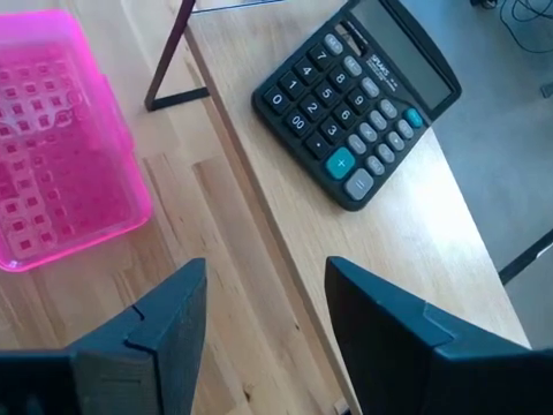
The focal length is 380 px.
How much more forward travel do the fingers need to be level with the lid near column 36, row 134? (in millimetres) 250 mm.
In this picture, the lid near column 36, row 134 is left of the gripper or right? I'm going with left.
